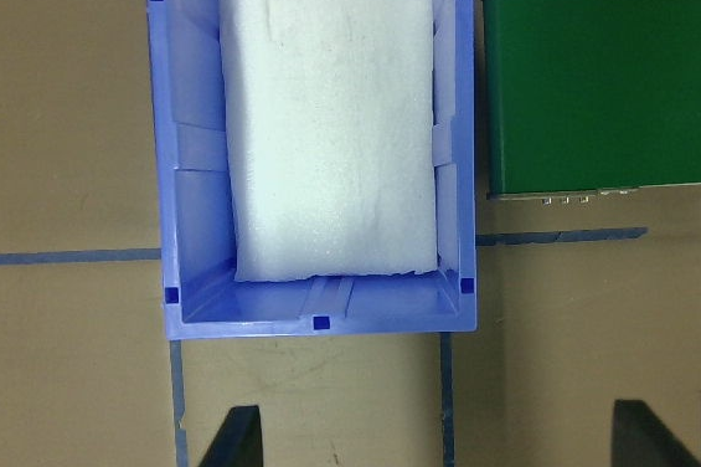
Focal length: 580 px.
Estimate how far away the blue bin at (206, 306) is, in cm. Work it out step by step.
Physical span ≈ 20.2 cm
Edge pixels: (155, 125), (472, 122)
Span in the image = √((472 - 155)² + (125 - 122)²) = 317 px
Depth = focal length × physical span / span in the image = 580 × 20.2 / 317 = 37.0 cm
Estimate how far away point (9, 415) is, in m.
0.512
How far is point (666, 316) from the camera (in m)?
0.524
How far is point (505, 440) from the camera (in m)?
0.527
